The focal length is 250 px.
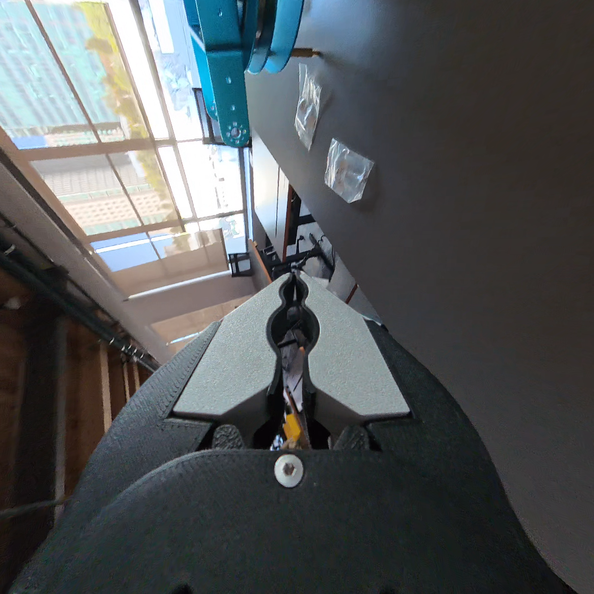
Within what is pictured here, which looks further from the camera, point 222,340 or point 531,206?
point 531,206

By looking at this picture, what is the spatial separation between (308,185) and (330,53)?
11.7 centimetres

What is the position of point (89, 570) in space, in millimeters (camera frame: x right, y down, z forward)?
(-32, 43, 39)

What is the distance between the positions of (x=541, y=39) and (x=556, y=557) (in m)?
0.27

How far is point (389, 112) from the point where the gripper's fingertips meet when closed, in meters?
0.13

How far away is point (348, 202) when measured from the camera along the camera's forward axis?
23.1cm

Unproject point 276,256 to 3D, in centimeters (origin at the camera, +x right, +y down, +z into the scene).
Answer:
(-24.4, -48.9, 299.8)

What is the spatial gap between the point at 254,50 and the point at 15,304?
375.7 centimetres

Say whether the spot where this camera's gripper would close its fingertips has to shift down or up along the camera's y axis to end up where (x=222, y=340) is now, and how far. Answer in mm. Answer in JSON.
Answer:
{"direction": "down", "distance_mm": 30}

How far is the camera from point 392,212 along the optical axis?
191mm

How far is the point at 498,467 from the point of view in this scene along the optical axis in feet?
0.56

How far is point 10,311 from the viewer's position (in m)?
2.82

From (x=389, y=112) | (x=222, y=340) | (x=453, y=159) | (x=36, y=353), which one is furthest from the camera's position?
(x=36, y=353)

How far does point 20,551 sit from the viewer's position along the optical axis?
1.98 metres

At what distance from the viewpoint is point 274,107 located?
0.32 meters

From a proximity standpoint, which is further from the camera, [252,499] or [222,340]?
[222,340]

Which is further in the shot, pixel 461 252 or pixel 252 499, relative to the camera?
pixel 461 252

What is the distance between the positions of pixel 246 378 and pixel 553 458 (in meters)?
0.18

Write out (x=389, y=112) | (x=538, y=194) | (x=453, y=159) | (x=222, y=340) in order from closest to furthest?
(x=222, y=340) < (x=538, y=194) < (x=453, y=159) < (x=389, y=112)

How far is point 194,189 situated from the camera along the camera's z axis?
3.63 m

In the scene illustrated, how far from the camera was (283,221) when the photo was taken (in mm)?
1853

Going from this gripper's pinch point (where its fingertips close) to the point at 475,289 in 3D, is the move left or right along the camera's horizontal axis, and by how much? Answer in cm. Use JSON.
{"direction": "right", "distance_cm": 10.7}

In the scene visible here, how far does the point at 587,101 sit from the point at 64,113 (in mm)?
3865

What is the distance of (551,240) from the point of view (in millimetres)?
111

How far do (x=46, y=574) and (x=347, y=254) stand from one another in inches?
10.24

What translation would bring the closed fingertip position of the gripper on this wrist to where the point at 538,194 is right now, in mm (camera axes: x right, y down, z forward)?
(107, -31, -43)

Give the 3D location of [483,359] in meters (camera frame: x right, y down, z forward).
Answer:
(0.117, 0.039, 0.157)
